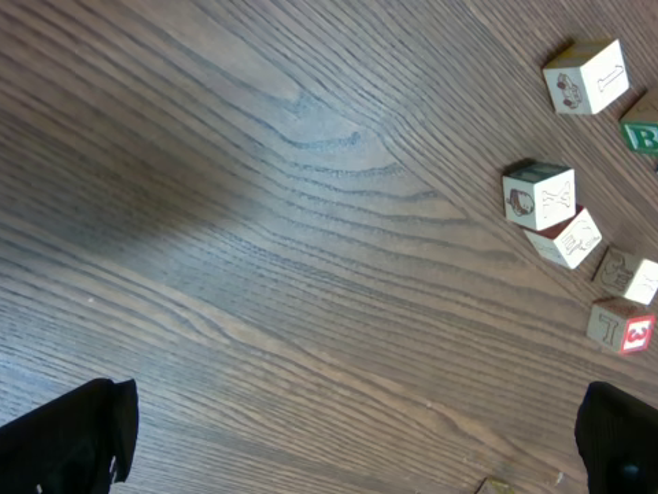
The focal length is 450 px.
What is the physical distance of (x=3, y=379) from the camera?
219 millimetres

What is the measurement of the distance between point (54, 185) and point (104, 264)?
42 mm

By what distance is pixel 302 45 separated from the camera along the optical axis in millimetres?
217

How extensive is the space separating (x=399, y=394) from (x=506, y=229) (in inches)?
5.27

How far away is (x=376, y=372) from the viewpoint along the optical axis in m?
0.295

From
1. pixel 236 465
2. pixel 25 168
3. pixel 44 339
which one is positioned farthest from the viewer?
pixel 236 465

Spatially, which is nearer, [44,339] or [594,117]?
[44,339]

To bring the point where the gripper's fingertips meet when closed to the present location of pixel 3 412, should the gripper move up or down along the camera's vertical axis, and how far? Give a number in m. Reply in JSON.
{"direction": "down", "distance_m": 0.049}

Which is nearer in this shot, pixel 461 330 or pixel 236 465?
pixel 236 465

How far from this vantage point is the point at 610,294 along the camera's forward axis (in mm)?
347

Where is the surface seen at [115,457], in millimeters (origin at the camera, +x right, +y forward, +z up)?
(-46, 97, -46)

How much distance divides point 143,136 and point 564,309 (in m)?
0.312

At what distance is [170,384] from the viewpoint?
9.83 inches

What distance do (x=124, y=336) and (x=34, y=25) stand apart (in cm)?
14.6

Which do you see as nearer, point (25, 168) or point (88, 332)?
point (25, 168)

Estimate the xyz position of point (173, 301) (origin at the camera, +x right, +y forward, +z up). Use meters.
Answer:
(-0.082, 0.236, -0.028)

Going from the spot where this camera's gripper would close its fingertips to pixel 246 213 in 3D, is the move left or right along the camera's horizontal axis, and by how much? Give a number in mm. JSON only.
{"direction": "left", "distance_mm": 45}

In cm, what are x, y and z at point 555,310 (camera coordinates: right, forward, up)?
(17.3, 33.3, -4.9)

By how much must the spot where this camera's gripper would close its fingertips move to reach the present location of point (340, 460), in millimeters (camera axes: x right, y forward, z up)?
(7, 214, -115)

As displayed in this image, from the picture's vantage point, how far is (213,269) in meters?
0.237

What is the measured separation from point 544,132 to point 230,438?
27.5 centimetres

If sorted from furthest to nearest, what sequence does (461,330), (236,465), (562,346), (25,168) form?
(562,346) → (461,330) → (236,465) → (25,168)

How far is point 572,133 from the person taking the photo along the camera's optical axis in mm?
287

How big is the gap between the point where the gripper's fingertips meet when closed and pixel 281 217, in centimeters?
15.6

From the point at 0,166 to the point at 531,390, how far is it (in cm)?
37.4

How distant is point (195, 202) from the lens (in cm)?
22.3

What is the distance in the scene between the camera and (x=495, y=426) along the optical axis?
35.1 centimetres
